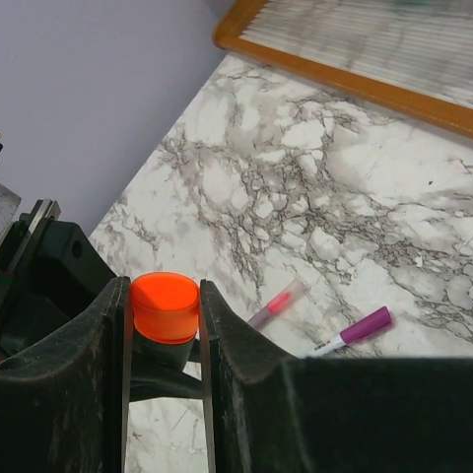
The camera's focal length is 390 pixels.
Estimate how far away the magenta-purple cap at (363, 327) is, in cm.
30.0
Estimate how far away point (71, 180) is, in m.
0.676
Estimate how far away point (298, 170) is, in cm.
42.6
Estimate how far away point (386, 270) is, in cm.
31.7
